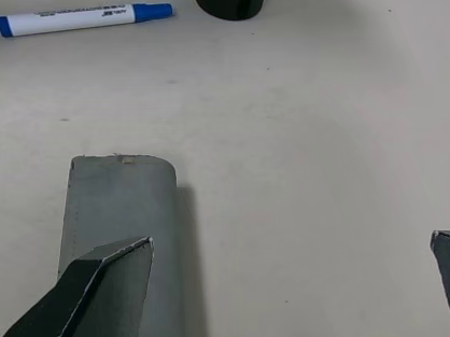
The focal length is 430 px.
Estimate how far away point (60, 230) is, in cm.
21.7
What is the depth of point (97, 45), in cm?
29.1
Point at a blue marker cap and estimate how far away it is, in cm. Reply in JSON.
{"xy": [145, 11], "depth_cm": 31.2}
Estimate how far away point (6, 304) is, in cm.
19.4
